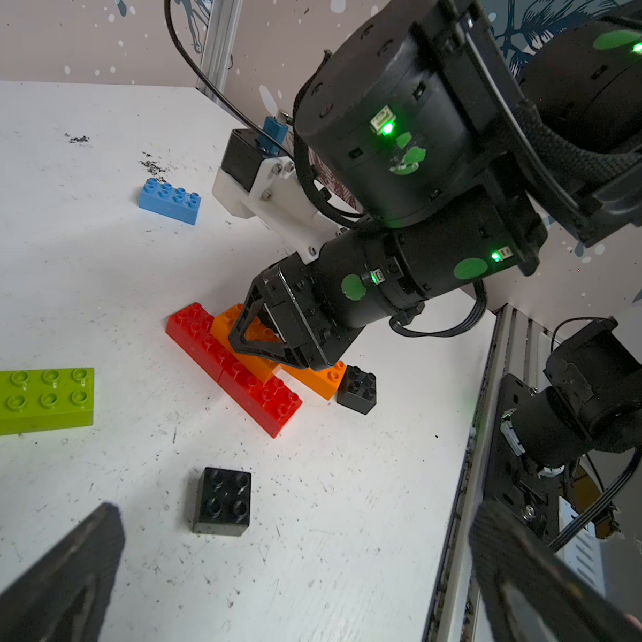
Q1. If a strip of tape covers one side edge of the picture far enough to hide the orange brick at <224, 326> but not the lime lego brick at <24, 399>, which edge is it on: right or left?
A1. Right

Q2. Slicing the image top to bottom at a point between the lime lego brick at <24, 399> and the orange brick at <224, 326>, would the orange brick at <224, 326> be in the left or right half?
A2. Right

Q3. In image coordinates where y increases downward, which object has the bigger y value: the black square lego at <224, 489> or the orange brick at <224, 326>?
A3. The black square lego

